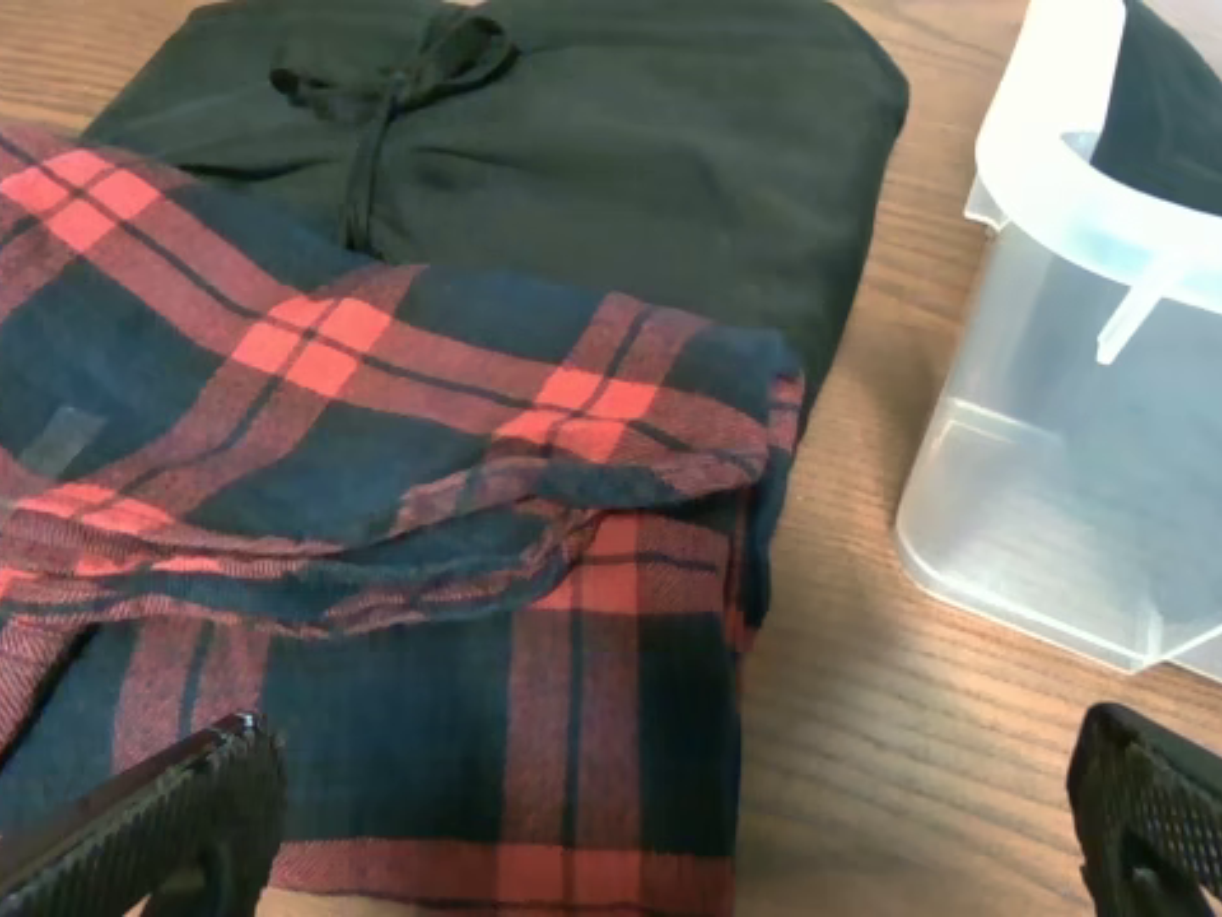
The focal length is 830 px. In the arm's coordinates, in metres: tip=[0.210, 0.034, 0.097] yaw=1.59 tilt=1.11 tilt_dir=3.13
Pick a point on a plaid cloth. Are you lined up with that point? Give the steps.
Plaid cloth: at (395, 531)
Where the gripper would land if lowered vertically: (622, 892)
Offset right in the picture ≈ -0.055 m
Offset up in the picture ≈ 0.071 m
Picture right, in the arm's axes = (cos(yaw), sin(yaw)) = (cos(1.59), sin(1.59)) = (-0.019, 1.000)
Picture up, in the arm's axes = (-sin(yaw), cos(yaw)) = (-1.000, -0.019)
Move = offset right × picture right + offset up × picture up = -0.055 × (-0.019, 1.000) + 0.071 × (-1.000, -0.019) = (-0.070, -0.056) m
New position = tip + move = (0.210, 0.034) + (-0.070, -0.056) = (0.140, -0.022) m
Distance to move = √((-0.070)² + (-0.056)²) = 0.090 m
Lined up (within 0.02 m)? 0.090 ≥ 0.02, so no
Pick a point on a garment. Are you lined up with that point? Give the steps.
Garment: at (607, 143)
Where the gripper would land if lowered vertically: (622, 892)
Offset right in the picture ≈ -0.013 m
Offset up in the picture ≈ 0.216 m
Picture right, in the arm's axes = (cos(yaw), sin(yaw)) = (cos(1.59), sin(1.59)) = (-0.019, 1.000)
Picture up, in the arm's axes = (-sin(yaw), cos(yaw)) = (-1.000, -0.019)
Move = offset right × picture right + offset up × picture up = -0.013 × (-0.019, 1.000) + 0.216 × (-1.000, -0.019) = (-0.216, -0.017) m
New position = tip + move = (0.210, 0.034) + (-0.216, -0.017) = (-0.006, 0.017) m
Distance to move = √((-0.216)² + (-0.017)²) = 0.217 m
Lined up (within 0.02 m)? 0.217 ≥ 0.02, so no
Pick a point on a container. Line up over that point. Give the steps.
Container: at (1190, 487)
Where the gripper would land if lowered vertically: (622, 892)
Offset right in the picture ≈ 0.106 m
Offset up in the picture ≈ 0.063 m
Picture right, in the arm's axes = (cos(yaw), sin(yaw)) = (cos(1.59), sin(1.59)) = (-0.019, 1.000)
Picture up, in the arm's axes = (-sin(yaw), cos(yaw)) = (-1.000, -0.019)
Move = offset right × picture right + offset up × picture up = 0.106 × (-0.019, 1.000) + 0.063 × (-1.000, -0.019) = (-0.065, 0.105) m
New position = tip + move = (0.210, 0.034) + (-0.065, 0.105) = (0.145, 0.139) m
Distance to move = √((-0.065)² + 0.105²) = 0.123 m
Lined up before the move (within 0.02 m)? 0.123 ≥ 0.02, so no
